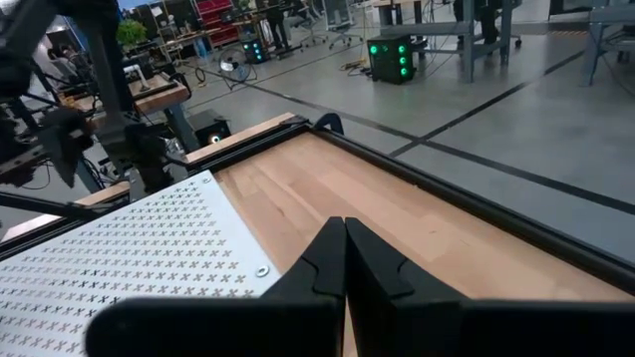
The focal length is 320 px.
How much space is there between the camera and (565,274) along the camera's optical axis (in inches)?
12.99

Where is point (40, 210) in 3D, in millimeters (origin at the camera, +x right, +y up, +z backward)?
(-518, -61, -597)

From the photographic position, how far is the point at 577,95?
7.945 feet

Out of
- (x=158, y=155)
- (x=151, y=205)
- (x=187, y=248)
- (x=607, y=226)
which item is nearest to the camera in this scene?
(x=187, y=248)

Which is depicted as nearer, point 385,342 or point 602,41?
point 385,342

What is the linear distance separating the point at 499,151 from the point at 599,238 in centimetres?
82.0

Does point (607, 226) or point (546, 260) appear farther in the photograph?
point (607, 226)

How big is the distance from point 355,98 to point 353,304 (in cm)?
355.4

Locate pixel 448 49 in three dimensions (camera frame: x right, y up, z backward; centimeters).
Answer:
(151.1, 149.4, -372.7)

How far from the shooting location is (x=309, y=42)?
6.100 meters

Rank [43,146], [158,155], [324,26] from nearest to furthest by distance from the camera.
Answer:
[43,146] → [158,155] → [324,26]

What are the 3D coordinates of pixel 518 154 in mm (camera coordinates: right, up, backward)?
(1221, 148, -1958)

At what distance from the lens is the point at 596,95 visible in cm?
235.4

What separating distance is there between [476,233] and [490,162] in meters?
1.774

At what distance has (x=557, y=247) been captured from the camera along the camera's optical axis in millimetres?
347

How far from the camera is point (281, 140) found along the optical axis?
31.09 inches

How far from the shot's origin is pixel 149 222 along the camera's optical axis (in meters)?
0.293

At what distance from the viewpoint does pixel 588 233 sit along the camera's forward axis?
53.52 inches

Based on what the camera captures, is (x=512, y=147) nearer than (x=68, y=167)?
No

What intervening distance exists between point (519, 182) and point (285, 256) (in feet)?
5.632

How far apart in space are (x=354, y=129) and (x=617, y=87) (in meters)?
1.962

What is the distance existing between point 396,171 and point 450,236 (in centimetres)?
16.8

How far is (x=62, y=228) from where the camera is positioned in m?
0.639
